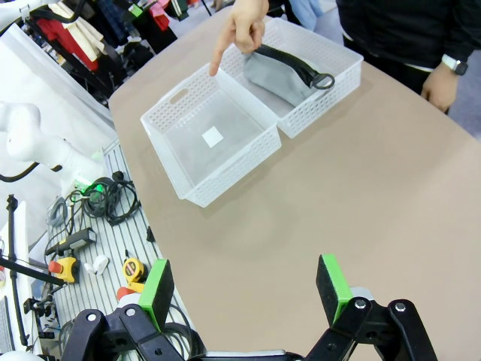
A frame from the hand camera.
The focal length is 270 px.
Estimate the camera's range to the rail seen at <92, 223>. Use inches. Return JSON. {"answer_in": 33.3}
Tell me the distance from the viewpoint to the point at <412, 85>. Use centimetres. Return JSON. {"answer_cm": 53.2}
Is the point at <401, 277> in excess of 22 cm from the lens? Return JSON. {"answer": true}
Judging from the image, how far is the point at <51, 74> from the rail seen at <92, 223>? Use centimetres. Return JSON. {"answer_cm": 138.4}
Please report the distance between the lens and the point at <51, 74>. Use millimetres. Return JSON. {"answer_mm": 1488}
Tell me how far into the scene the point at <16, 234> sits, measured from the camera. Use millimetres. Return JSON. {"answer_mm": 836}
